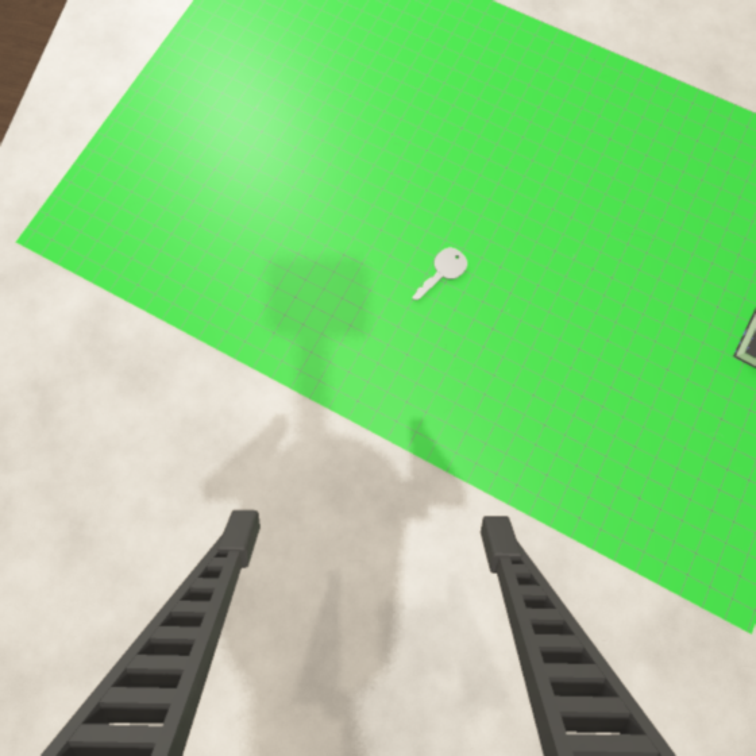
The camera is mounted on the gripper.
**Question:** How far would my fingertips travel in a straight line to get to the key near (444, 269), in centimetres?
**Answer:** The gap is 28.8 cm.

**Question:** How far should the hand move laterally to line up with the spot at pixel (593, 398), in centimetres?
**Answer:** It's 17.9 cm to the right.

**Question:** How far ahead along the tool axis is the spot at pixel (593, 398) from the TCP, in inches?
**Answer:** Something like 8.5 in.

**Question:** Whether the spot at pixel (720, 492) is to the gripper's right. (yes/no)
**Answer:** Yes

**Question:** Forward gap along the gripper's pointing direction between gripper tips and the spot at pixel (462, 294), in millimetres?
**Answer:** The spot at pixel (462, 294): 271 mm.

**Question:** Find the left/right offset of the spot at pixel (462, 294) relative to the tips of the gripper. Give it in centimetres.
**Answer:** Something like 7.4 cm to the right.

